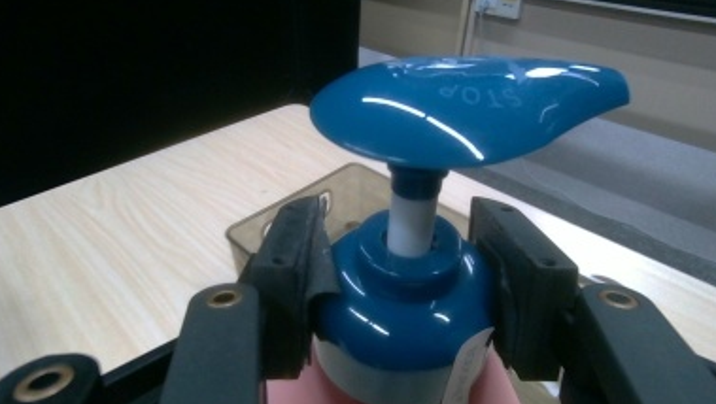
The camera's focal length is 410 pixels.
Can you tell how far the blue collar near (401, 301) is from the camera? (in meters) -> 0.075
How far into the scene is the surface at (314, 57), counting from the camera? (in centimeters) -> 146.4
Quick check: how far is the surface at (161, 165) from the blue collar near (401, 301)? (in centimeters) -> 53.3
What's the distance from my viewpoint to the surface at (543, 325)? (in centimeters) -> 7.3
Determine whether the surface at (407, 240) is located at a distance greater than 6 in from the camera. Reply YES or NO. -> NO
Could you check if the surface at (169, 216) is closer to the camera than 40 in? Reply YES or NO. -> YES
